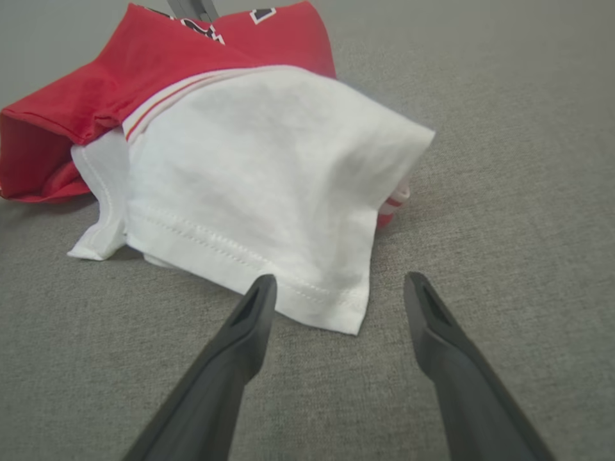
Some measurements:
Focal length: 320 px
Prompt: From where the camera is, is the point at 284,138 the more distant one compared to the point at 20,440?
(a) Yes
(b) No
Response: (b) No

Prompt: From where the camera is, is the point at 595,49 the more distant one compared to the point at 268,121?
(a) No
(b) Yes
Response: (b) Yes

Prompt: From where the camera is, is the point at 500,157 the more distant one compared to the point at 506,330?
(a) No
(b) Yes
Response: (b) Yes

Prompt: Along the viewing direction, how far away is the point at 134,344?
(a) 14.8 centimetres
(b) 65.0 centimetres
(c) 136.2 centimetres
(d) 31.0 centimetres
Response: (a) 14.8 centimetres

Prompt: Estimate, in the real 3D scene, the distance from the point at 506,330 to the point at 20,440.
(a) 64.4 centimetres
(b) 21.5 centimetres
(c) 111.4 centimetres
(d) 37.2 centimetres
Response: (b) 21.5 centimetres

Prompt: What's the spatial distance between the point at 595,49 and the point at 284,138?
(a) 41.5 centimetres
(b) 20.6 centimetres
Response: (b) 20.6 centimetres

